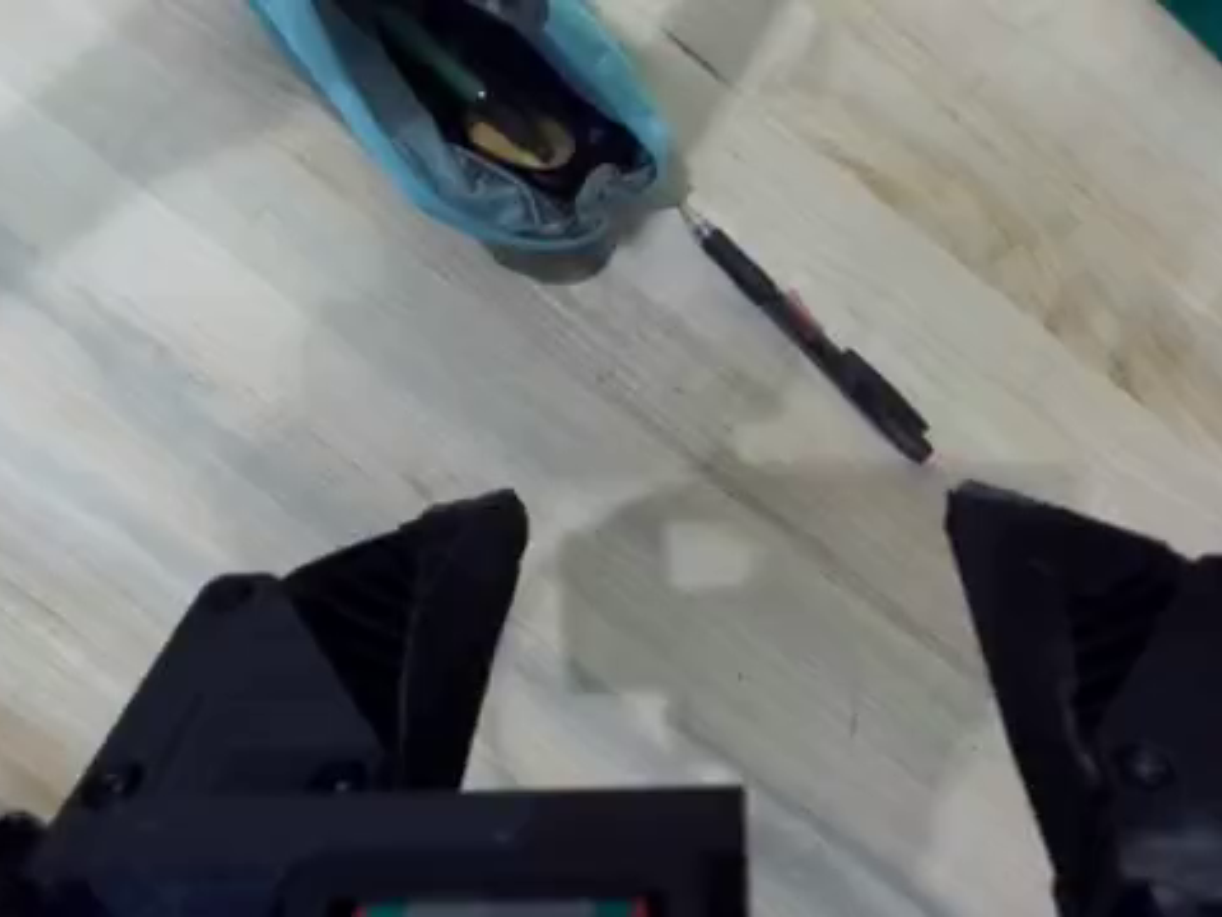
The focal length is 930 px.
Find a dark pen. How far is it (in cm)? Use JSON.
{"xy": [808, 337], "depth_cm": 38.4}
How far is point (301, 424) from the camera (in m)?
0.378
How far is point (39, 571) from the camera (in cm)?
37.3
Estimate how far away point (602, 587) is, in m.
0.382
